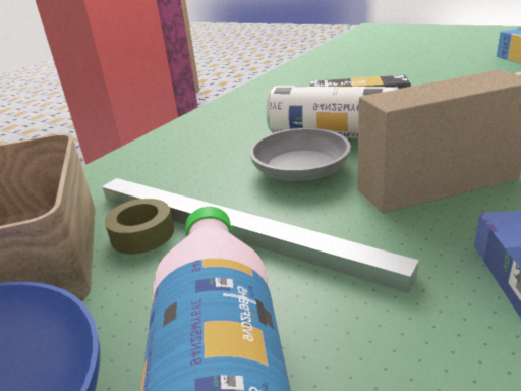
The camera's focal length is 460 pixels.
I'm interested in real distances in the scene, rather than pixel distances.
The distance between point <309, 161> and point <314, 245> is 0.15 m.
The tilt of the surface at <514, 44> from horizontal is 90°.
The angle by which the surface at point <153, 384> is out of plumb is 46°.
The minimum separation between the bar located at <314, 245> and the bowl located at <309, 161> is 0.06 m.
